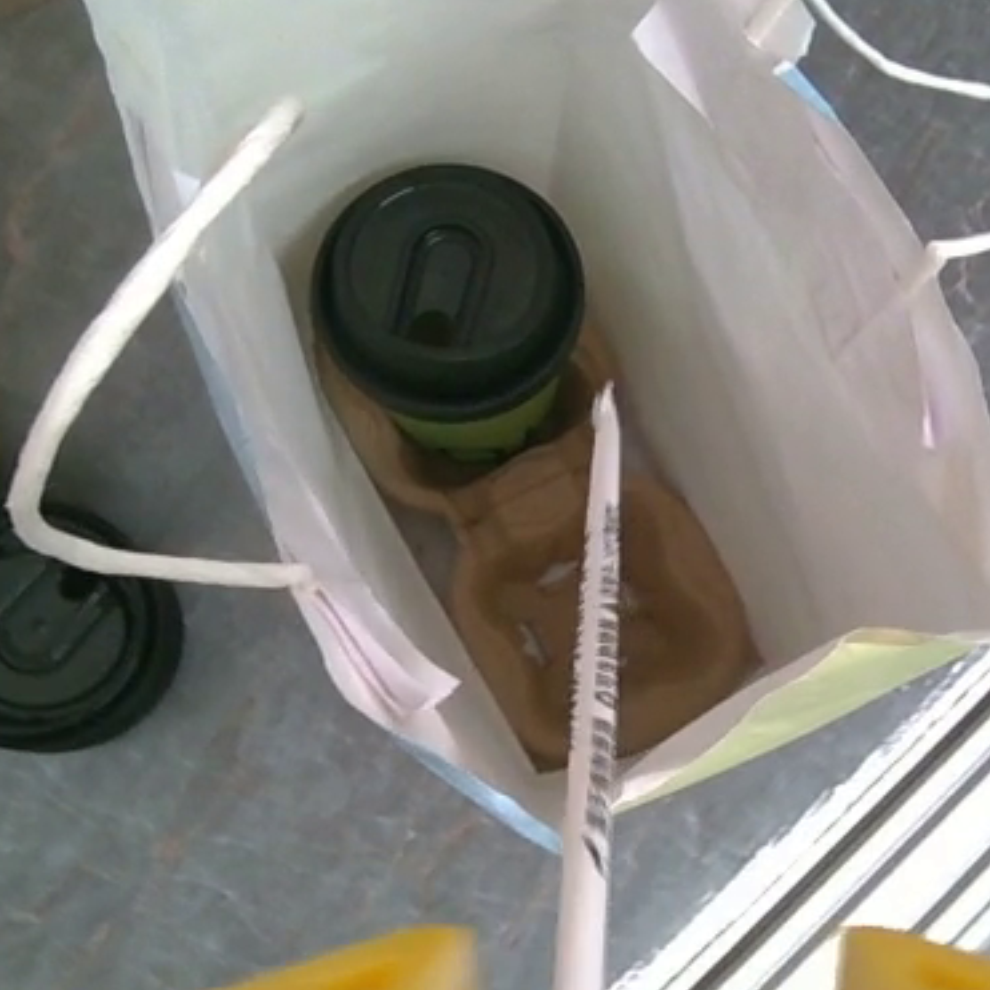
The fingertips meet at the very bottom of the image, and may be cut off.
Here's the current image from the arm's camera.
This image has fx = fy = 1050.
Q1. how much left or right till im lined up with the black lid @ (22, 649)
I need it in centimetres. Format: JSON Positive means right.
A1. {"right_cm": -23.2}

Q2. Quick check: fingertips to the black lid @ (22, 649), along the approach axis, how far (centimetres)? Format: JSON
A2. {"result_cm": 26.4}

